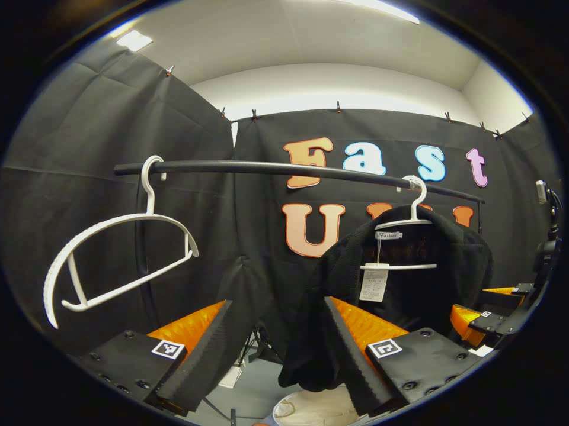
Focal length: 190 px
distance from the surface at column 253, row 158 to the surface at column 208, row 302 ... 102.4 cm
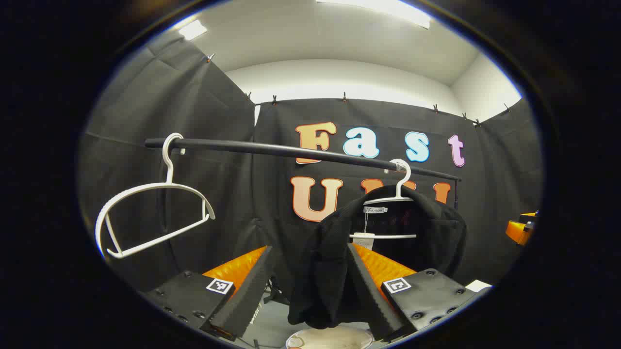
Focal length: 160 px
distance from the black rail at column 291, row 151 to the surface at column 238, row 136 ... 93.3 cm
